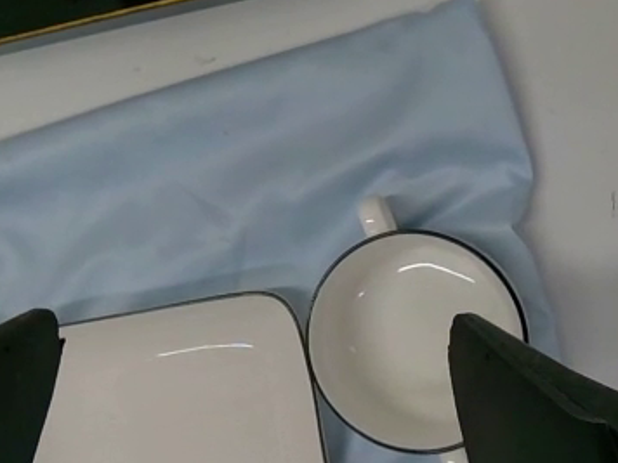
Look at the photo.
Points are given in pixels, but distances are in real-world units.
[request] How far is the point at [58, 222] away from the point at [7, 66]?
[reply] 12.0cm
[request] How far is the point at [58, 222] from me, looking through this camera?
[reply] 44.0cm
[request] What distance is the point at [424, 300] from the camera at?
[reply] 36.3cm
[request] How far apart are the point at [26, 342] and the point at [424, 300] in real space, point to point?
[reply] 26.2cm
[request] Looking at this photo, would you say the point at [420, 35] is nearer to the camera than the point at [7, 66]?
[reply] yes
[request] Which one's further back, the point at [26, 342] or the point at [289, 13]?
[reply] the point at [289, 13]
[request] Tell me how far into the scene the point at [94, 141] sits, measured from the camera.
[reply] 43.0cm
